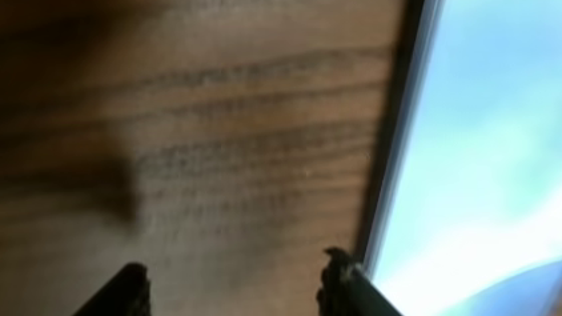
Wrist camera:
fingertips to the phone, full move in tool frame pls right by 7.6 cm, up by 2.1 cm, forward by 2.7 cm
